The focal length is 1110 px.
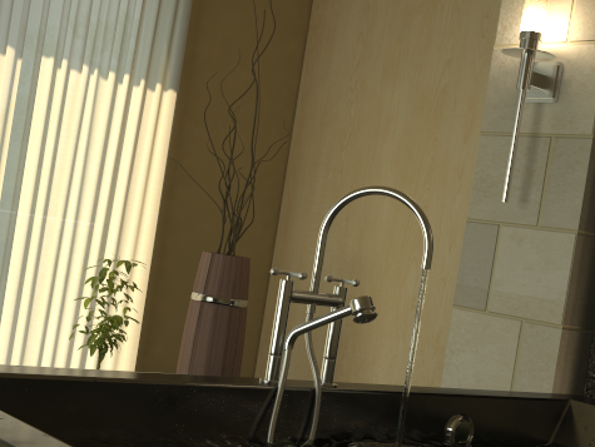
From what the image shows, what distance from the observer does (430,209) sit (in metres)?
4.54

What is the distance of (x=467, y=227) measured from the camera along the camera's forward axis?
13.0 ft

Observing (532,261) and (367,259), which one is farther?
(367,259)

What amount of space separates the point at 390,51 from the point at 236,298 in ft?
4.58

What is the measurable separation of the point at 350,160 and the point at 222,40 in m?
0.78

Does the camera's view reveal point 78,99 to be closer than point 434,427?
No

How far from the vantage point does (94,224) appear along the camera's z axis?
4.53 metres

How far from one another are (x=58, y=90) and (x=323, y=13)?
1406 mm

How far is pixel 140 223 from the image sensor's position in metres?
4.69

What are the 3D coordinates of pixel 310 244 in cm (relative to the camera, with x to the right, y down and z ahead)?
(6, 10, 505)

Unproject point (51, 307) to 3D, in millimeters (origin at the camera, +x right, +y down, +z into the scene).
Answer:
(-992, 339, 4433)

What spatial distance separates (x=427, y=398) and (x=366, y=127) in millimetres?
2346

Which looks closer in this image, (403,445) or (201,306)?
(403,445)

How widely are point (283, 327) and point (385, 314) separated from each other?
7.50 feet

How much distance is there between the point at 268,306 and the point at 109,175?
3.52ft

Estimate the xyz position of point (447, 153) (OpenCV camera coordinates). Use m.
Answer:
(0.60, -0.28, 4.51)

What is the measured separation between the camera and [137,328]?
472cm

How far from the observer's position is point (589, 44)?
12.1 ft

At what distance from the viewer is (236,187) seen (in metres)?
5.05

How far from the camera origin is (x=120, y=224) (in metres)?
4.63

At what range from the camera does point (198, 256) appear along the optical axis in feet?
16.2

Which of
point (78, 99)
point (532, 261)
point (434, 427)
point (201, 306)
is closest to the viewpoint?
point (434, 427)

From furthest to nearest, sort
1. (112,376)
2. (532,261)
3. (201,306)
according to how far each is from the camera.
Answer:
(201,306) → (532,261) → (112,376)
